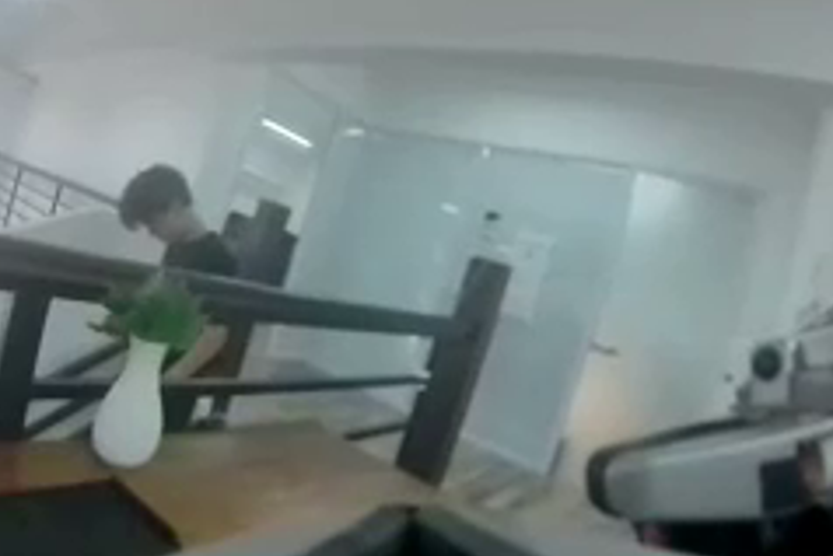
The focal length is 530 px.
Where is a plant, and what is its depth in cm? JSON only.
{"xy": [166, 316], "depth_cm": 75.3}
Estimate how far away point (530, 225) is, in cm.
425.5
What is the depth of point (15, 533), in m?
0.42
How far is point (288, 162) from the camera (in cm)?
479.3
